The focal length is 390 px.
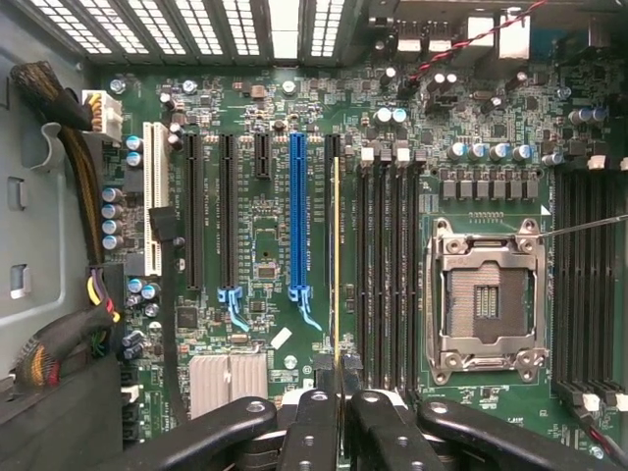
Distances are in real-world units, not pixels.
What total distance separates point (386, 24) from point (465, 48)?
0.05 metres

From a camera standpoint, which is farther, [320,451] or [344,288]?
[344,288]

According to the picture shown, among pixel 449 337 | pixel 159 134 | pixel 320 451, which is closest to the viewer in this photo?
pixel 320 451

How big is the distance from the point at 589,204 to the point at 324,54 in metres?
0.19

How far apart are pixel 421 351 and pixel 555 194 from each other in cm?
13.0

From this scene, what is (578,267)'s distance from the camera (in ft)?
0.78

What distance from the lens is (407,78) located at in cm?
21.8

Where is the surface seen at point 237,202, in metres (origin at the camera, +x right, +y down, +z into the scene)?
(-0.045, -0.023, 0.232)

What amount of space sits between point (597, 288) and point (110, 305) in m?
0.28

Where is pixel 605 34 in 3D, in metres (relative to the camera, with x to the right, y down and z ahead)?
(0.166, -0.116, 0.216)

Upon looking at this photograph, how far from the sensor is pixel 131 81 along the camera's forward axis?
8.91 inches

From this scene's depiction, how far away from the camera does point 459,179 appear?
0.24m

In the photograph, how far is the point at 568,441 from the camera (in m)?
0.25

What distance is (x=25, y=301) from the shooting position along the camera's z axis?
172 mm

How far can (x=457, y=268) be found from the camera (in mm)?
235

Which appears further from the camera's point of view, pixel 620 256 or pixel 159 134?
pixel 620 256

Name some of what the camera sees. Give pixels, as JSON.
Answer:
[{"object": "ram", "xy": [336, 265]}]

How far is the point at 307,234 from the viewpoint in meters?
0.23
